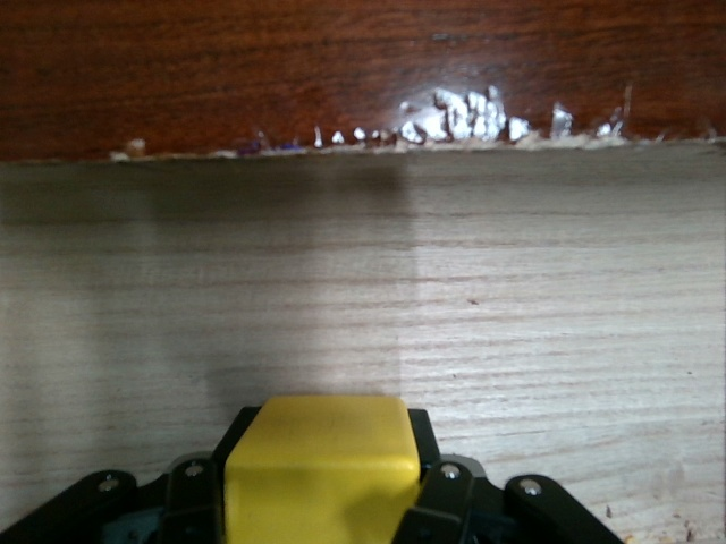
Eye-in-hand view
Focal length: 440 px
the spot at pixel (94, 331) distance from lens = 0.158 metres
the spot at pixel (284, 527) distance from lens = 0.109 metres
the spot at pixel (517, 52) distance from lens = 0.083 metres
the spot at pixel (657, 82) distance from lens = 0.086 metres
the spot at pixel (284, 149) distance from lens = 0.079 metres
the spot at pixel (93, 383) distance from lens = 0.159 metres
